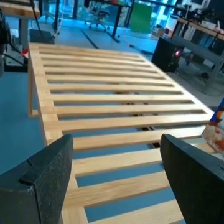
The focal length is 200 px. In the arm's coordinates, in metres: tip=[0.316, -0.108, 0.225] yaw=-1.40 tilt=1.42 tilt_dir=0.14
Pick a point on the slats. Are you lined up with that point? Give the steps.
Slats: at (110, 87)
Going straight down, the gripper lands at: (98, 213)
Gap right in the image ≈ 0.010 m
Gap up in the image ≈ 0.194 m
Image right, in the arm's axes = (cos(yaw), sin(yaw)) = (cos(-1.40), sin(-1.40)) = (0.170, -0.985)
Image up, in the arm's axes = (-sin(yaw), cos(yaw)) = (0.985, 0.170)
Move = gap right × image right + gap up × image up = 0.010 × (0.170, -0.985) + 0.194 × (0.985, 0.170) = (0.193, 0.023) m
Target = tip + move = (0.316, -0.108) + (0.193, 0.023) = (0.509, -0.085) m
Length of the move = √(0.193² + 0.023²) = 0.194 m
Lined up (within 0.02 m)? 0.194 ≥ 0.02, so no
